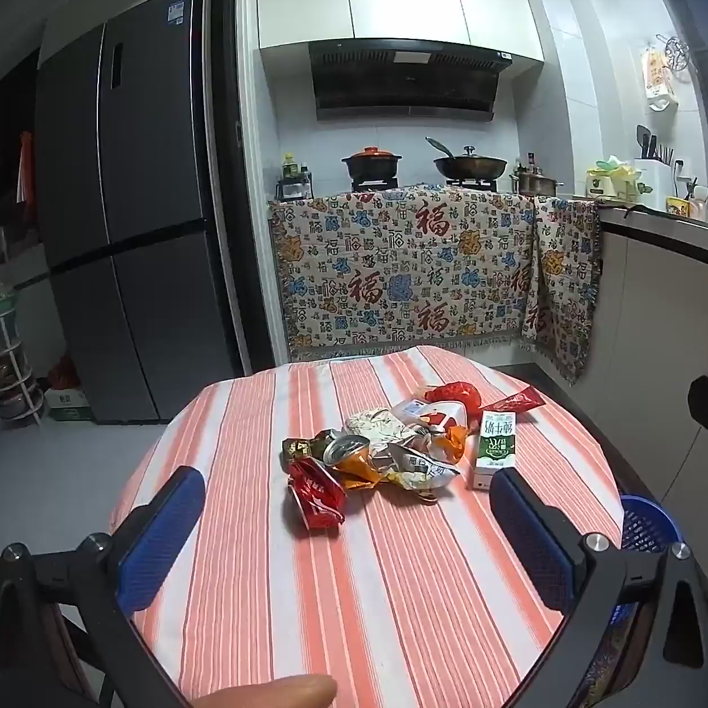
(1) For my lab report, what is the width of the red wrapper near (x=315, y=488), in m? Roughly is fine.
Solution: My estimate is 0.05 m.
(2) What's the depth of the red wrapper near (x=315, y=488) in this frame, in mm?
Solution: The camera is 357 mm from the red wrapper near (x=315, y=488).
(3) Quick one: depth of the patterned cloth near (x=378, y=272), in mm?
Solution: Looks like 1186 mm.
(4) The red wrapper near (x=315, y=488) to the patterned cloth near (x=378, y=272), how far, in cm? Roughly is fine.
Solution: 96 cm
